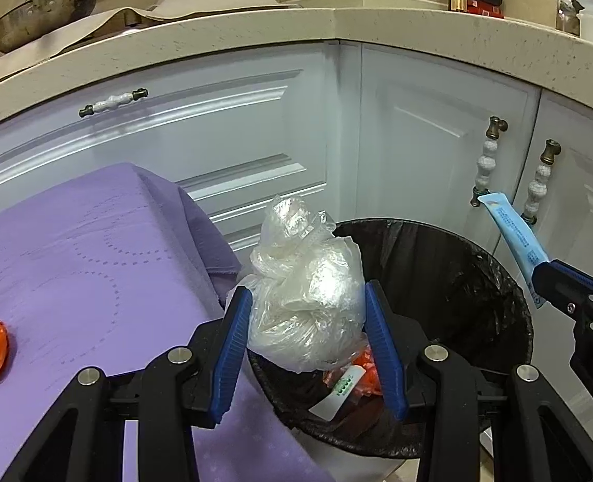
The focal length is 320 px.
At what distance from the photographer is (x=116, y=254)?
23.6 centimetres

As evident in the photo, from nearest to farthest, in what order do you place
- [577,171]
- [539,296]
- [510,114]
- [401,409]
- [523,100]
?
[401,409]
[539,296]
[577,171]
[523,100]
[510,114]

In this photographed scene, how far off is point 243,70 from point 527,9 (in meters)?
0.79

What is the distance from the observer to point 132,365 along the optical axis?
0.16 metres

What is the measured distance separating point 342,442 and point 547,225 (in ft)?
1.05

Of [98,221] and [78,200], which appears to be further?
[78,200]

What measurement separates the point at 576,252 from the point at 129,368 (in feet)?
1.40

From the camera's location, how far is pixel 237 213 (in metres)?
0.65

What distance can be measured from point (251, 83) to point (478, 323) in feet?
1.66

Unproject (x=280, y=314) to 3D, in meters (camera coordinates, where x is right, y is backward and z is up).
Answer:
(-0.006, -0.111, -0.026)

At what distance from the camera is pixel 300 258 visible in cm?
12.0

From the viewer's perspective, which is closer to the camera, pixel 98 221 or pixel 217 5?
pixel 98 221

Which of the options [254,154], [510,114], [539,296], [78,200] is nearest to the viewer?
[539,296]

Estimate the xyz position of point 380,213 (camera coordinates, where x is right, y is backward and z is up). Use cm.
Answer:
(16.8, -62.4, 5.4)

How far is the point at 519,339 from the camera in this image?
0.769 ft

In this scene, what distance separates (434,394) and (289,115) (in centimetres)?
58.0

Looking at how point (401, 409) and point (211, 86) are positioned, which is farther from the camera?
point (211, 86)

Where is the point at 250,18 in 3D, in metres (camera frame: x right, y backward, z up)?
(-0.078, -0.414, 0.351)

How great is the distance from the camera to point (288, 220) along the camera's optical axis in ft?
0.41

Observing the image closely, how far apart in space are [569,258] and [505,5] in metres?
0.80

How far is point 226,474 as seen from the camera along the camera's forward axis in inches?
4.56

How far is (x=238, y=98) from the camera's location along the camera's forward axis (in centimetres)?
51.2

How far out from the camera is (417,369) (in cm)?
7.4
